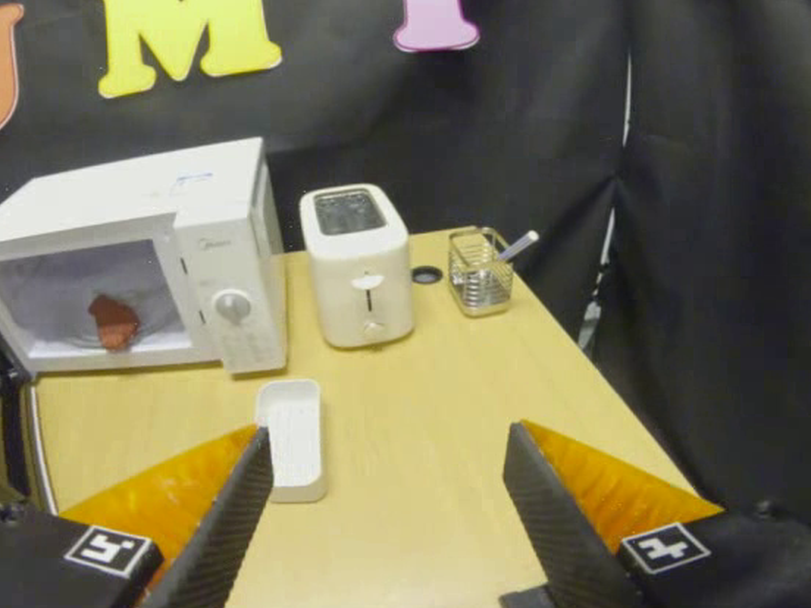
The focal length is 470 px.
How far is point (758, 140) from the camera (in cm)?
53.3
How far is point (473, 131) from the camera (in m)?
0.907
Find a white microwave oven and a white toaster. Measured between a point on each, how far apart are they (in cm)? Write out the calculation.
White microwave oven: at (119, 272), depth: about 63.3 cm
White toaster: at (354, 231), depth: about 58.6 cm
Gap across the image: about 36.0 cm
Depth gap = 63.3 - 58.6 = 4.7 cm
Total distance = sqrt(gap across the image^2 + depth gap^2) = sqrt(36.0^2 + 4.7^2) = 36.3 cm
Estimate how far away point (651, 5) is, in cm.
67.1
